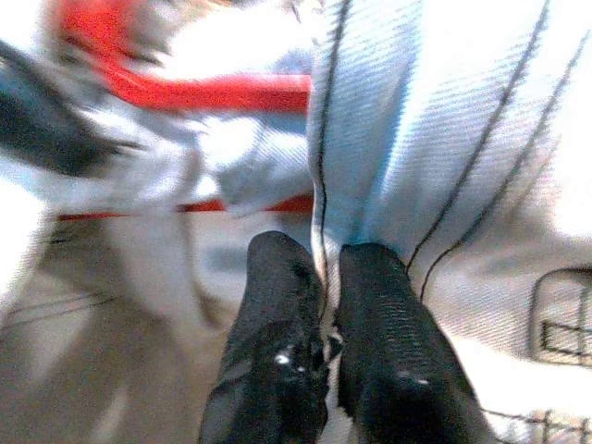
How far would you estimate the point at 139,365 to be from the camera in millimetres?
864

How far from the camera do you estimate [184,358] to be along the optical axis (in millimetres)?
877

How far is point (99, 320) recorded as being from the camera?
2.881 feet

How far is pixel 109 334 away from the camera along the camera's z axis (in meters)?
0.875

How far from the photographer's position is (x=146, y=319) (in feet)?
2.908

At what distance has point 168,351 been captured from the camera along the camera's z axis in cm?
88.0

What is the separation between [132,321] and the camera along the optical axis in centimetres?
89.1
